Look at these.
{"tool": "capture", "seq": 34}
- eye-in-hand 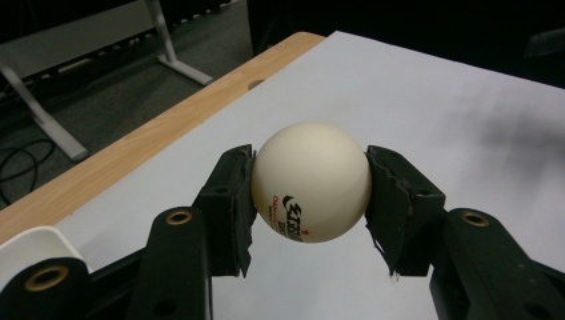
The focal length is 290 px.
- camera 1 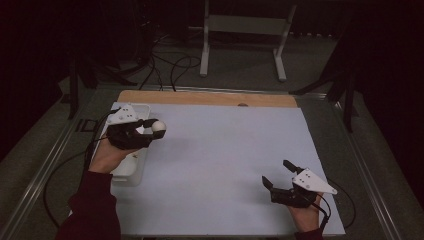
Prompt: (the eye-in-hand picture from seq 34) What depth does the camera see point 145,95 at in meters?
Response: 1.6m

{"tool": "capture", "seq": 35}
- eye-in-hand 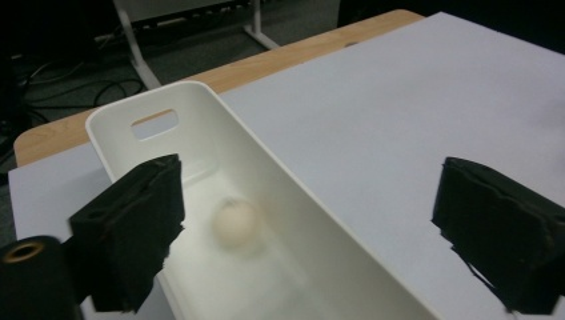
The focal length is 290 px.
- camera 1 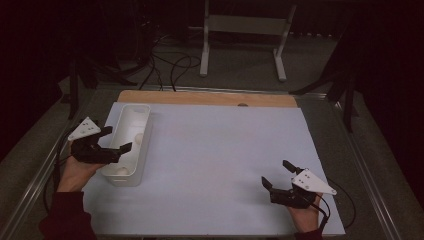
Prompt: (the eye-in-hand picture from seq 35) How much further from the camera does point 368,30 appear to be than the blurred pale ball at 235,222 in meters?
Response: 0.4m

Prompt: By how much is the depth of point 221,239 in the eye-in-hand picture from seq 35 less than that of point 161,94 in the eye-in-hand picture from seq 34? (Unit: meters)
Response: 1.4m

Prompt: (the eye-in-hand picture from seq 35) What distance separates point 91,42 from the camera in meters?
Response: 1.4m

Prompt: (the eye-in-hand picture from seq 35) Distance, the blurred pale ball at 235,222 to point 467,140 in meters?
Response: 0.3m

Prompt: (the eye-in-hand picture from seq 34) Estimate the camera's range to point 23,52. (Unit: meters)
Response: 1.3m

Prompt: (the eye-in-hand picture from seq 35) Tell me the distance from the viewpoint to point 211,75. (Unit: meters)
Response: 0.5m

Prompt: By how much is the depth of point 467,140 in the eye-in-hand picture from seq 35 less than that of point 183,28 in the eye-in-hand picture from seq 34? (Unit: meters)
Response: 1.9m

